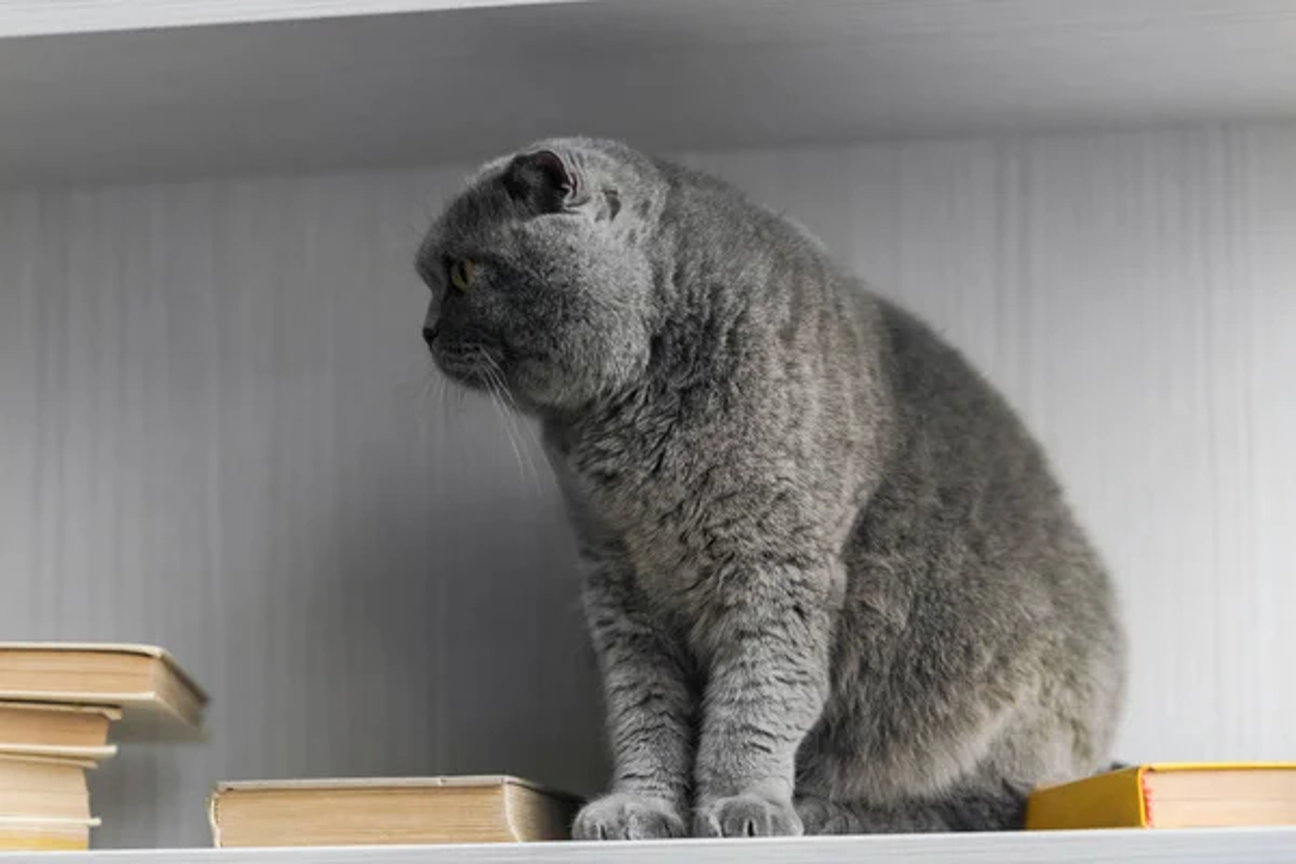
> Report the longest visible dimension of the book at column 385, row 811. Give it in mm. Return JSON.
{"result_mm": 176}
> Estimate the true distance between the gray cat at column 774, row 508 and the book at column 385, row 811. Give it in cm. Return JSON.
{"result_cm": 24.3}
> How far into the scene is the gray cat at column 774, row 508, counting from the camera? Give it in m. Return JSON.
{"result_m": 1.328}
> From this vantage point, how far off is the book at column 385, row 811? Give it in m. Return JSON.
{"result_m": 1.275}
